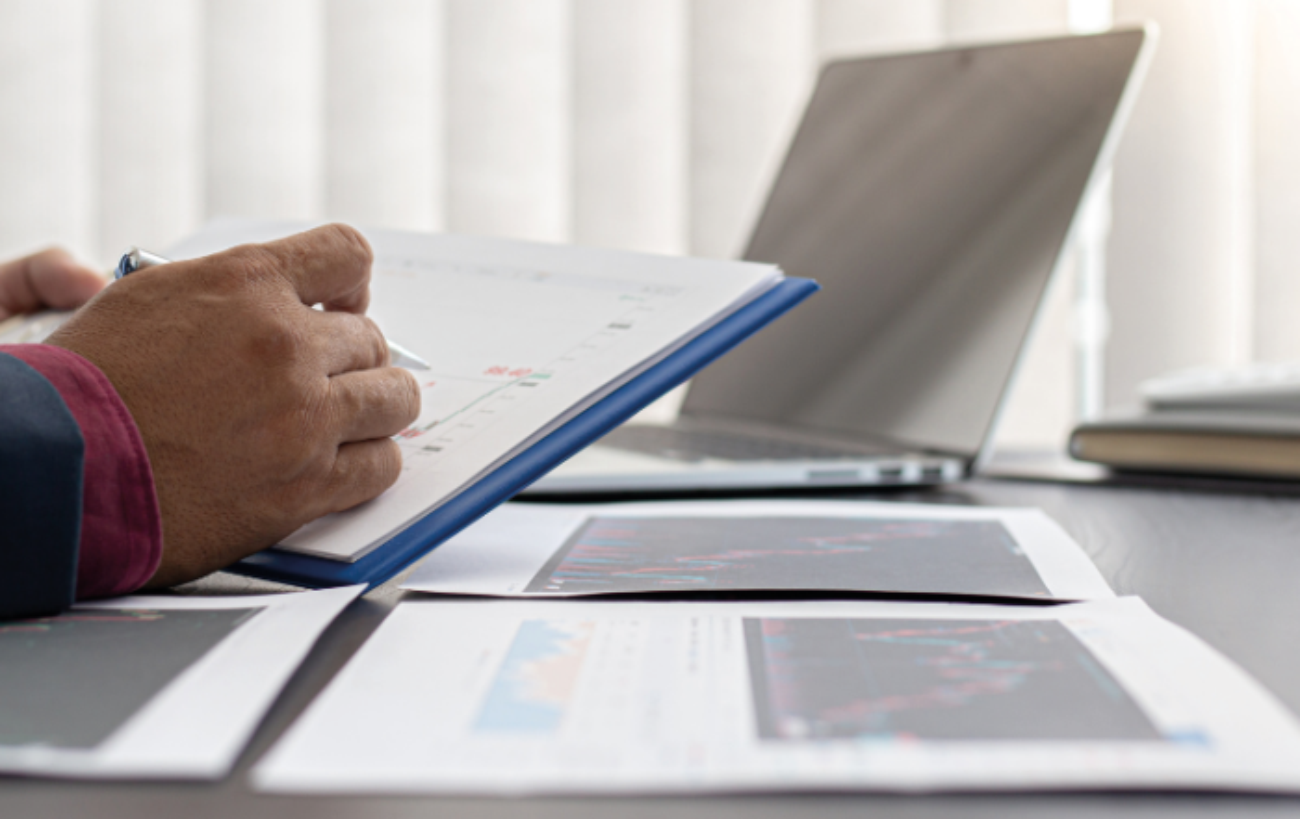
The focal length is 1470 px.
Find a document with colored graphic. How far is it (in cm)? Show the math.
Position in the image: (762, 550)
Endpoints: (422, 561), (1091, 561)
Span in pixels = 1091 − 422 = 669 px
Actual span ≈ 24.6 cm
Distance = focal length × actual span / span in pixels = 1470 × 24.6 / 669 = 54.1 cm
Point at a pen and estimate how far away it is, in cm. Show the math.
Position in the image: (155, 259)
Endpoints: (121, 259), (426, 366)
Span in pixels = √((426 − 121)² + (366 − 259)²) = 323 px
Actual span ≈ 11.4 cm
Distance = focal length × actual span / span in pixels = 1470 × 11.4 / 323 = 51.9 cm
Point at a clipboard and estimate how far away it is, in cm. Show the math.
Position in the image: (530, 457)
Endpoints: (246, 574), (814, 290)
Span in pixels = √((814 − 246)² + (574 − 290)²) = 635 px
Actual span ≈ 21.9 cm
Distance = focal length × actual span / span in pixels = 1470 × 21.9 / 635 = 50.7 cm
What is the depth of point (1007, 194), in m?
0.796
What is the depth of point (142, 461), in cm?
46.4
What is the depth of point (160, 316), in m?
0.484
